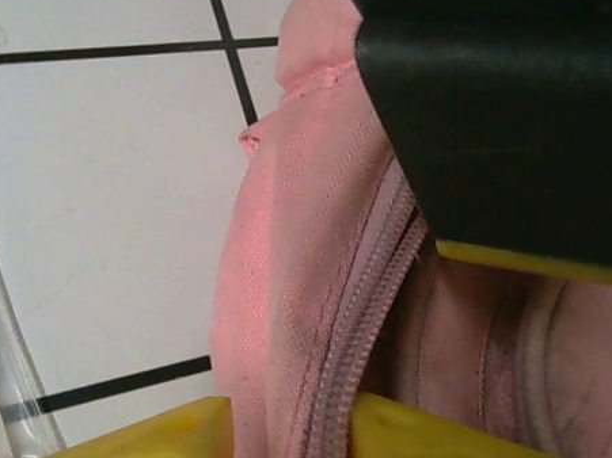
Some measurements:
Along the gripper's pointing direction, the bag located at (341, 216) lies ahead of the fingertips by 2 cm.
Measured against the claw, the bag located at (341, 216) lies right.
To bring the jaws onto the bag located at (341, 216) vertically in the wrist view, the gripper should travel 3 cm up.
